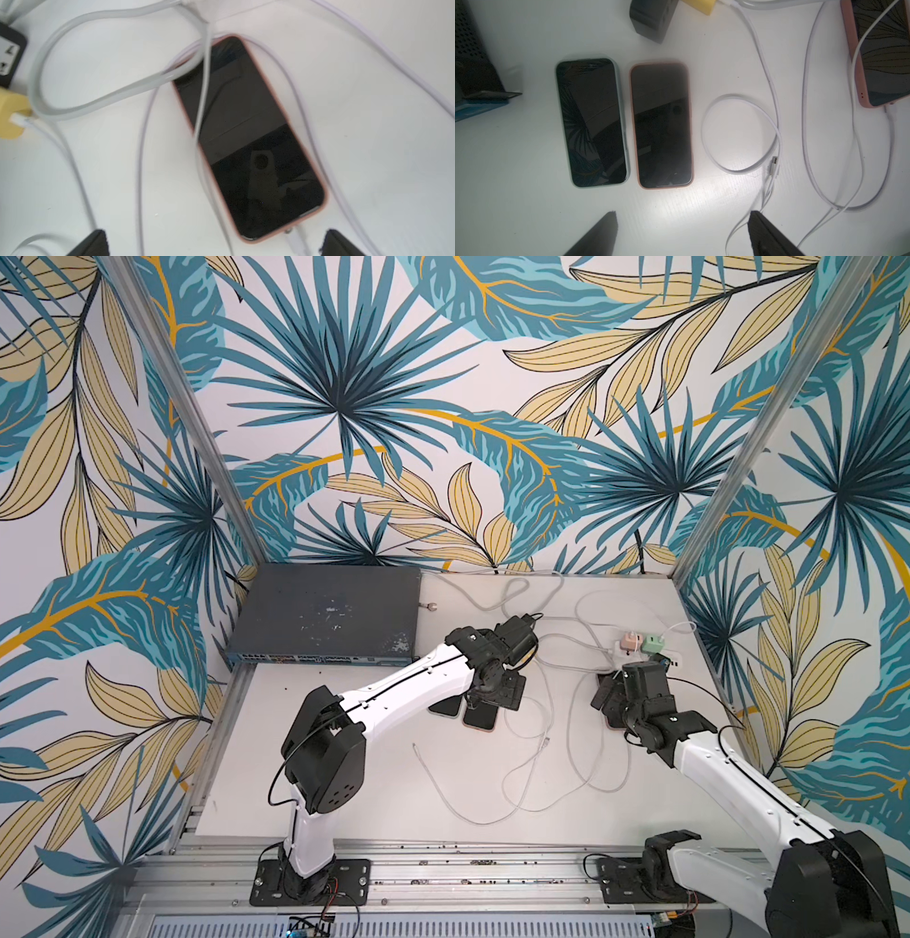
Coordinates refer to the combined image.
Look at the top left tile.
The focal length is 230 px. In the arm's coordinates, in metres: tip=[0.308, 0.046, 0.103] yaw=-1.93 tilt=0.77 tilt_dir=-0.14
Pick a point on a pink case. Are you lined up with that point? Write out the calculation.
Pink case: pixel (249, 139)
Where the gripper would land if it went straight down: (237, 215)
Offset right in the picture: about 0.011 m
Offset up in the picture: about 0.052 m
Picture right, in the arm's axes = (cos(yaw), sin(yaw)) = (cos(-1.93), sin(-1.93)) = (-0.352, -0.936)
Picture up, in the arm's axes = (-sin(yaw), cos(yaw)) = (0.936, -0.352)
Move = offset right * picture right + offset up * picture up = 0.011 * (-0.352, -0.936) + 0.052 * (0.936, -0.352) = (0.045, -0.029) m
New position = tip + move = (0.308, 0.046) + (0.045, -0.029) = (0.353, 0.017) m
Length of the move = sqrt(0.045^2 + (-0.029)^2) = 0.054 m
Lined up (within 0.02 m)? 0.054 >= 0.02, so no
